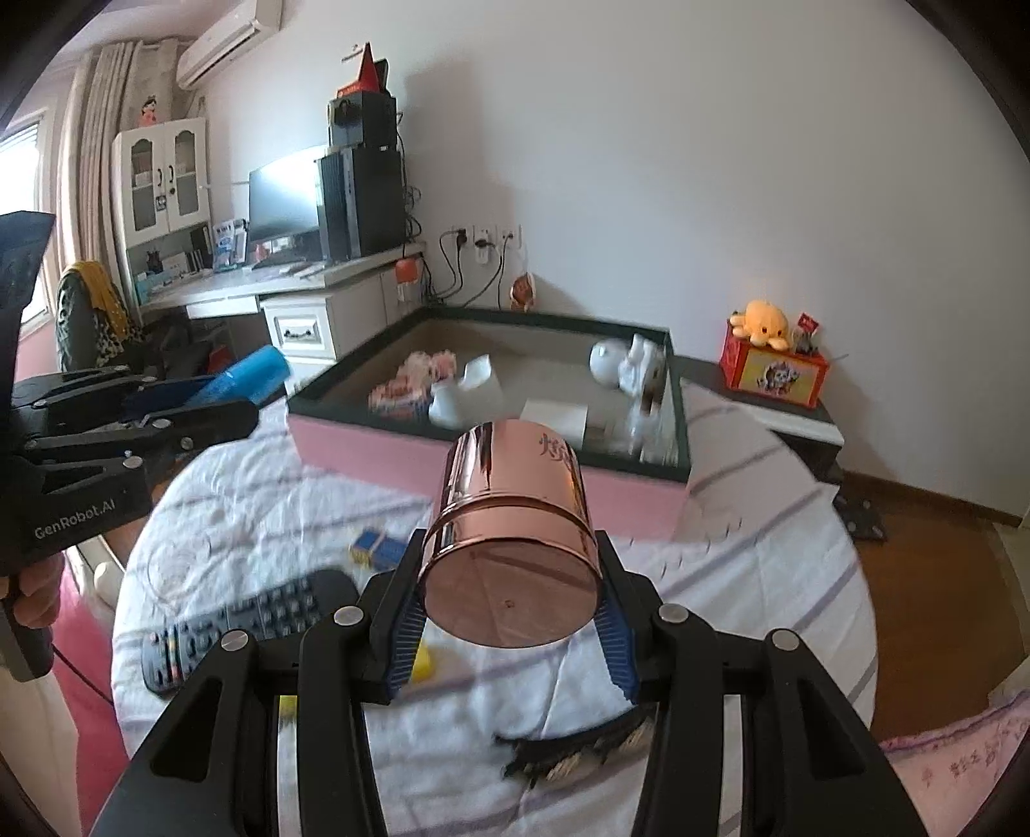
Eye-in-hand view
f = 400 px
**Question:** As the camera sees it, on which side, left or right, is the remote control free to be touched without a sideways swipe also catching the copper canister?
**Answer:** left

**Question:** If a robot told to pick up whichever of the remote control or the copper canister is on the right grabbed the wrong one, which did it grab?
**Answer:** the remote control

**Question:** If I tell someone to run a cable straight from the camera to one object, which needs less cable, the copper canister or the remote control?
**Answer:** the copper canister

